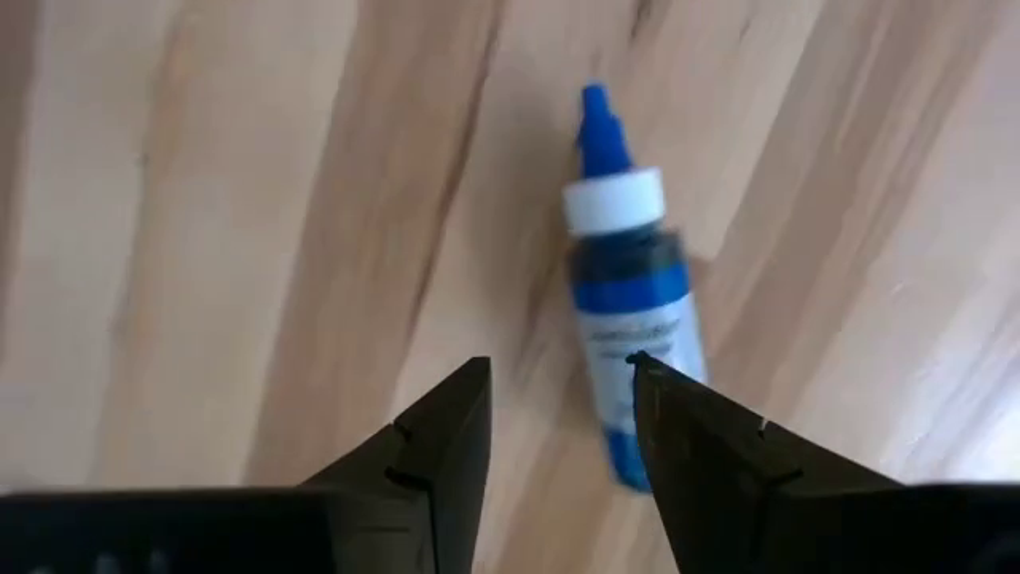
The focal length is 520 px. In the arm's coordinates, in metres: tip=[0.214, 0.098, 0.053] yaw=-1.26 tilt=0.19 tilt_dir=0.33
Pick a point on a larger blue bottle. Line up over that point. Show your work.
Larger blue bottle: pixel (630, 303)
Going straight down, the gripper lands at: (551, 312)
Gap right in the image ≈ 0.020 m
Gap up in the image ≈ 0.008 m
Image right, in the arm's axes = (cos(yaw), sin(yaw)) = (cos(-1.26), sin(-1.26)) = (0.306, -0.952)
Image up, in the arm's axes = (-sin(yaw), cos(yaw)) = (0.952, 0.306)
Move = gap right × image right + gap up × image up = 0.020 × (0.306, -0.952) + 0.008 × (0.952, 0.306) = (0.014, -0.017) m
New position = tip + move = (0.214, 0.098) + (0.014, -0.017) = (0.228, 0.081) m
Length of the move = √(0.014² + (-0.017)²) = 0.022 m
Lined up already (within 0.02 m)? 0.022 ≥ 0.02, so no
